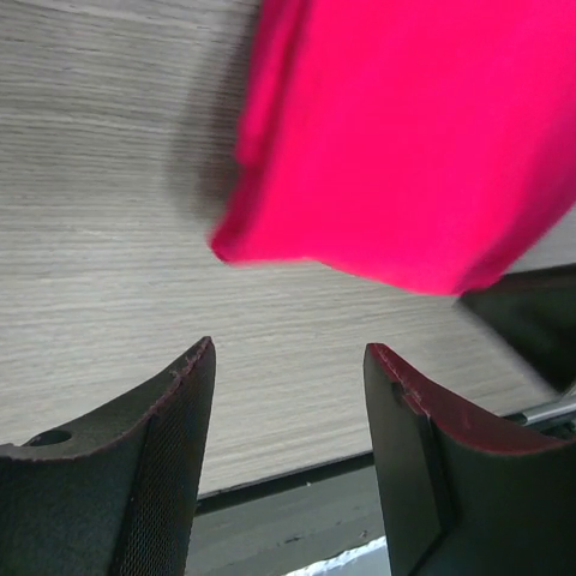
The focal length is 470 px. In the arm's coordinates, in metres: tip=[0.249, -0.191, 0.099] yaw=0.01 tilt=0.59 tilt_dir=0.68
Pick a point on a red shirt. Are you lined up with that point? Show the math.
Red shirt: at (447, 121)
Where the gripper would land: (206, 246)
Gap right in the picture ~ 0.114 m
Gap up in the picture ~ 0.049 m
Picture right, in the arm's axes = (cos(yaw), sin(yaw)) = (cos(0.01), sin(0.01)) = (1.000, 0.010)
Picture up, in the arm's axes = (-sin(yaw), cos(yaw)) = (-0.010, 1.000)
Move = gap right * picture right + gap up * picture up = 0.114 * (1.000, 0.010) + 0.049 * (-0.010, 1.000) = (0.114, 0.050) m
New position = tip + move = (0.249, -0.191) + (0.114, 0.050) = (0.363, -0.141) m
Distance to move = sqrt(0.114**2 + 0.050**2) = 0.124 m
Lined up (within 0.02 m)? 0.124 >= 0.02, so no
